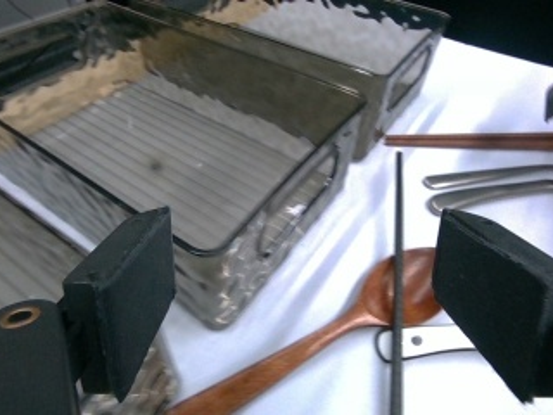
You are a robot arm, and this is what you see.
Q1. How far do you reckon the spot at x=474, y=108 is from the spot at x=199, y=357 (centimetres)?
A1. 34.4 cm

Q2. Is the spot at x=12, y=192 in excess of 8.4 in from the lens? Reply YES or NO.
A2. YES

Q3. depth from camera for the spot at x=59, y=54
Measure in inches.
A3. 12.4 in

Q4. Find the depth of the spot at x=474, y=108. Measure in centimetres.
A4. 37.4 cm

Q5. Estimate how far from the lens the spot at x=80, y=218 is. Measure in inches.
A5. 8.8 in

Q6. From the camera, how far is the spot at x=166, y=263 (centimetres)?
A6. 9.1 cm

